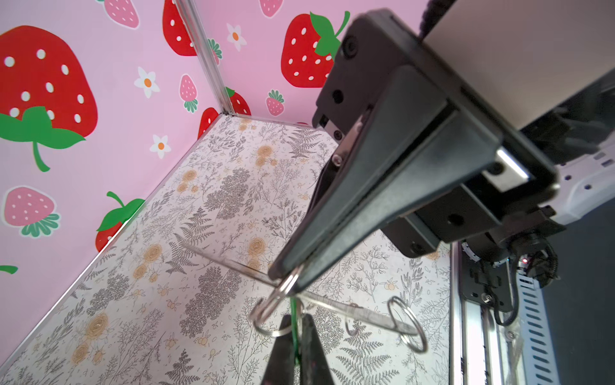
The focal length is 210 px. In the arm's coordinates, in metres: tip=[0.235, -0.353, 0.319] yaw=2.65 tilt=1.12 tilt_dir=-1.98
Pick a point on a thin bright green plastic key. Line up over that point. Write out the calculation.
Thin bright green plastic key: at (295, 324)
Spot straight below the gripper: (296, 327)
Gap right in the image ~ 0.000 m
Gap up in the image ~ -0.001 m
Image right, in the arm's axes = (cos(yaw), sin(yaw)) = (cos(2.65), sin(2.65)) = (-0.882, 0.472)
Image up, in the arm's axes = (-sin(yaw), cos(yaw)) = (-0.472, -0.882)
Move = gap right * image right + gap up * image up = 0.000 * (-0.882, 0.472) + (-0.001) * (-0.472, -0.882) = (0.000, 0.001) m
Target = tip + move = (0.235, -0.353) + (0.000, 0.001) = (0.235, -0.352) m
Distance to move = sqrt(0.000**2 + 0.001**2) = 0.001 m
Lined up before moving (within 0.02 m)? 0.001 < 0.02, so yes
